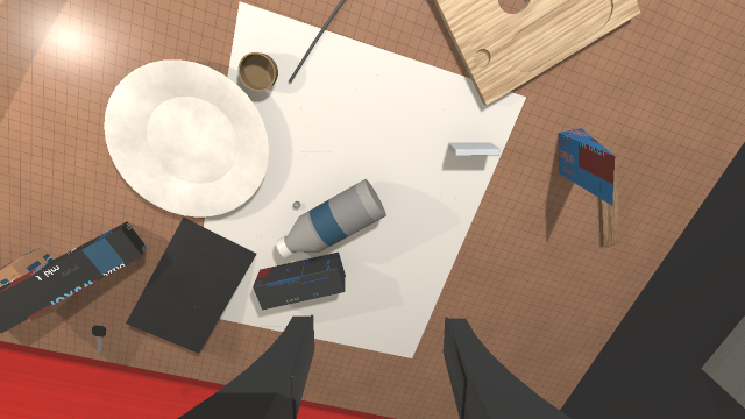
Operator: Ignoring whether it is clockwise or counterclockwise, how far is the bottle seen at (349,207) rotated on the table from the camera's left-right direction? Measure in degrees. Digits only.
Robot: 30
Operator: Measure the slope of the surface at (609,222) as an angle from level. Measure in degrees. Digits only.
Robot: 1
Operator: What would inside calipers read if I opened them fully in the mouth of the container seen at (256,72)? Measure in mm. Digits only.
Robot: 40
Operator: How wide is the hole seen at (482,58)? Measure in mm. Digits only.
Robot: 21
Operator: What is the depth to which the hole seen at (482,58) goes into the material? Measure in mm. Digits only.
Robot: 5
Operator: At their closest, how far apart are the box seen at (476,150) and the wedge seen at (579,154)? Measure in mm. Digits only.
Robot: 95
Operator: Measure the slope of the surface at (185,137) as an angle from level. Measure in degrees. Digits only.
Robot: 0
